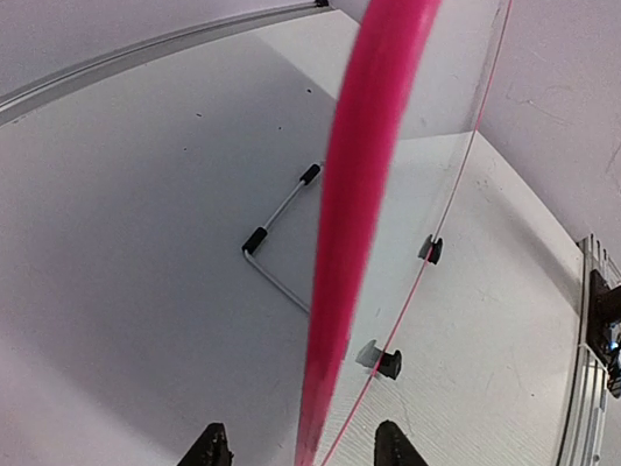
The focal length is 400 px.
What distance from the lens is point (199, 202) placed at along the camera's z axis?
1.134ft

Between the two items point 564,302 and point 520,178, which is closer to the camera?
point 564,302

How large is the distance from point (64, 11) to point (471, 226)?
1.846 feet

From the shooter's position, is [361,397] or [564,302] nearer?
[361,397]

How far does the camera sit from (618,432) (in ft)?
1.49

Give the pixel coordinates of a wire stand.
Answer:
(255, 240)

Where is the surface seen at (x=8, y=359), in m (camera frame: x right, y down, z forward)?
(-0.208, 0.087, 0.209)

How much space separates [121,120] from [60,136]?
0.213ft

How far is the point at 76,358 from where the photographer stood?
0.769 ft

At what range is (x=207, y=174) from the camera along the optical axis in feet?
1.20

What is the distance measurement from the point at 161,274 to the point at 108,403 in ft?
0.36

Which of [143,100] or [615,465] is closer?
[143,100]

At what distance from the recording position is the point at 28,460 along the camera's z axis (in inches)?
7.21

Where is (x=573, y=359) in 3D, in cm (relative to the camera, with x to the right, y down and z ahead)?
(40.7, 19.4, 49.9)

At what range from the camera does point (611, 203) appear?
2.093 feet

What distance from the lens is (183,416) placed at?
9.85 inches

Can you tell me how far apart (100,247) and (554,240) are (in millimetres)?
714

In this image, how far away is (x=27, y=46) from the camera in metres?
0.29
